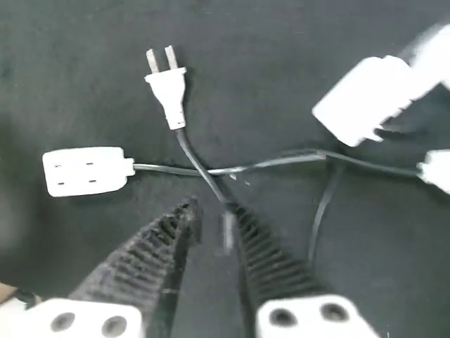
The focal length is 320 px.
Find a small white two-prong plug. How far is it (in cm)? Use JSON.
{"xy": [167, 84], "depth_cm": 21.5}
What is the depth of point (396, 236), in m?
0.230
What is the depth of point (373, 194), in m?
0.226
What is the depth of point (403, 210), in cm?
22.7
